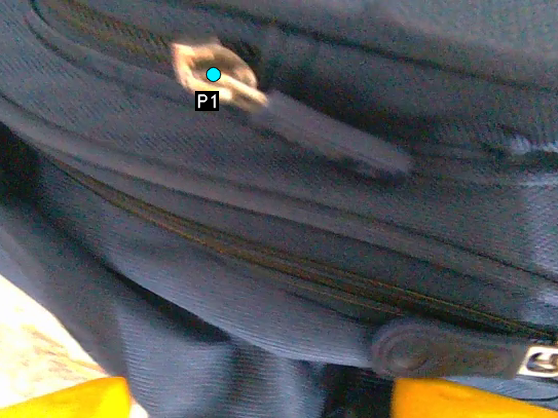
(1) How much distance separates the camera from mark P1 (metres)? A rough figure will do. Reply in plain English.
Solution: Approximately 0.07 metres.
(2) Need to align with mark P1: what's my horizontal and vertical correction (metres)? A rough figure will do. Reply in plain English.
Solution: The move is 0.01 metres to the left and 0.07 metres up.
